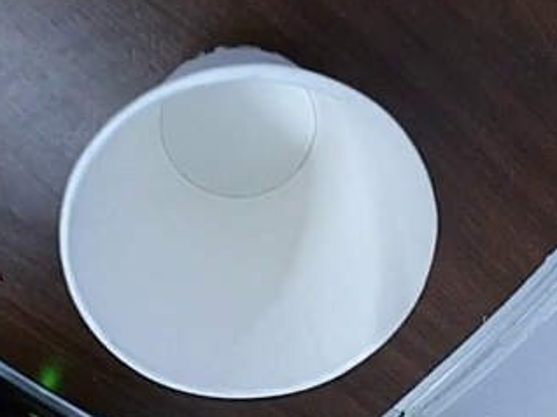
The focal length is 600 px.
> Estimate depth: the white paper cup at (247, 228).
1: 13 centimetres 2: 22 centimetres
2
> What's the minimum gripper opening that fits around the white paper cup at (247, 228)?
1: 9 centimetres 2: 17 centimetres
1
